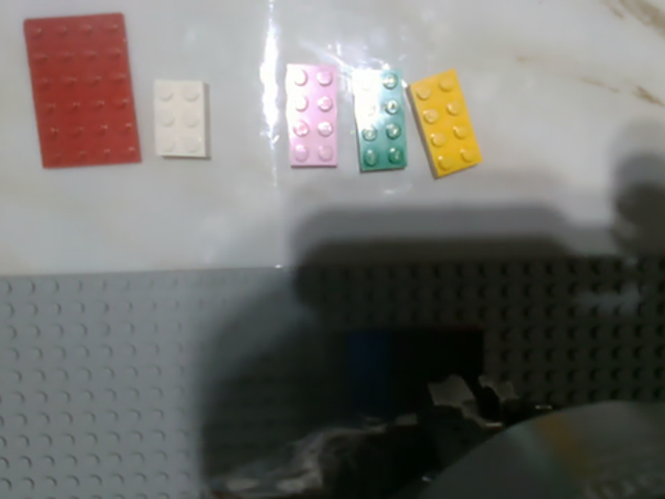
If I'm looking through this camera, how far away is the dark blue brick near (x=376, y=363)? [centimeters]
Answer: around 22.0 cm
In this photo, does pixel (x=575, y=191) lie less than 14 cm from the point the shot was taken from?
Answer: nope
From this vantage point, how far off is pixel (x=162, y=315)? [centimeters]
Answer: around 22.3 cm
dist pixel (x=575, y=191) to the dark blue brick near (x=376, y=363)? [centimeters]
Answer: around 9.2 cm
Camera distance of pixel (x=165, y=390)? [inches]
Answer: around 8.9 in
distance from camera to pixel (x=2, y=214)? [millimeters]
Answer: around 219 mm
